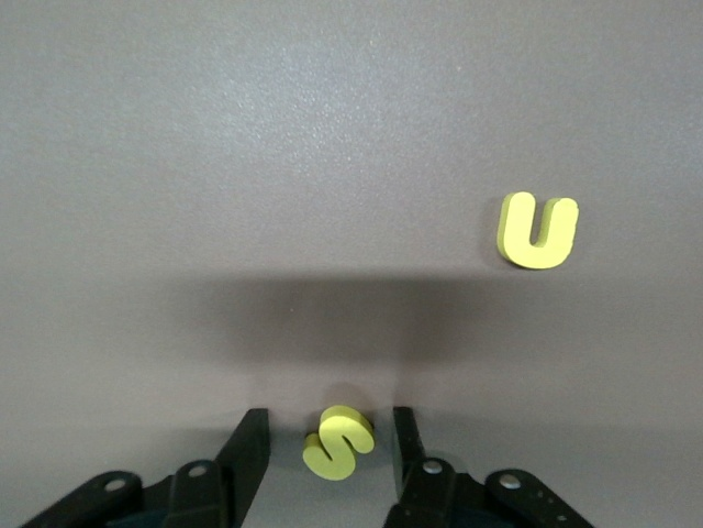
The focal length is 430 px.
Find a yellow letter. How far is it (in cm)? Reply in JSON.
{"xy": [345, 435], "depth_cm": 14.7}
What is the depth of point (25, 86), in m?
0.136
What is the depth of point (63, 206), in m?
0.142
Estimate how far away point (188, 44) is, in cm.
13.5
